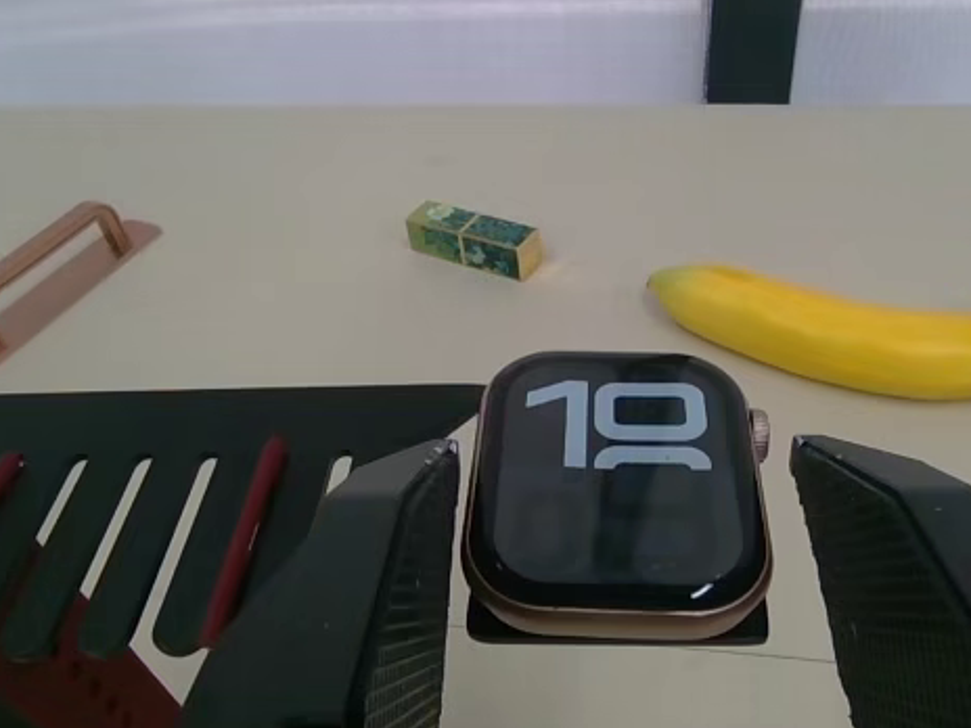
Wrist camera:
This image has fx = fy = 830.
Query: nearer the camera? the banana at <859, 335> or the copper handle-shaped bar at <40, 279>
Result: the banana
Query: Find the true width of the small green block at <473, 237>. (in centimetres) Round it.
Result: ~3 cm
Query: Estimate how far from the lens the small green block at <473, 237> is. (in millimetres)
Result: ~423 mm
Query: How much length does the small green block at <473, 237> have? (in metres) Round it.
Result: ~0.08 m
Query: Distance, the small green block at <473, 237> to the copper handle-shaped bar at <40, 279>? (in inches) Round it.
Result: ~9 in
